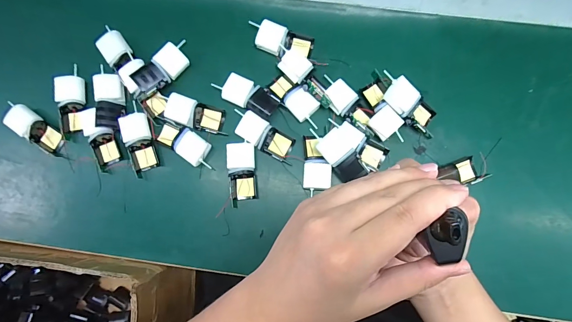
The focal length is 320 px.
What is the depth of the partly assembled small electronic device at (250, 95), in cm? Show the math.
Edge pixels: (212, 83), (273, 112)
Real size ≈ 9.3 cm
Apparent size = √((273 - 212)² + (112 - 83)²) = 68 px
Depth = focal length × real size / apparent size = 320 × 9.3 / 68 = 43.8 cm
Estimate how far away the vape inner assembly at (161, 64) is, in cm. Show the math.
Edge pixels: (137, 87), (185, 42)
Real size ≈ 9.0 cm
Apparent size = √((185 - 137)² + (87 - 42)²) = 66 px
Depth = focal length × real size / apparent size = 320 × 9.0 / 66 = 43.6 cm
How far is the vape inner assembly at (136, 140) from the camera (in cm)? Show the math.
Edge pixels: (127, 114), (141, 177)
Real size ≈ 9.0 cm
Apparent size = √((141 - 127)² + (177 - 114)²) = 65 px
Depth = focal length × real size / apparent size = 320 × 9.0 / 65 = 44.3 cm
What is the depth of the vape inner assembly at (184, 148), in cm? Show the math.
Edge pixels: (160, 132), (212, 169)
Real size ≈ 8.8 cm
Apparent size = √((212 - 160)² + (169 - 132)²) = 64 px
Depth = focal length × real size / apparent size = 320 × 8.8 / 64 = 44.0 cm
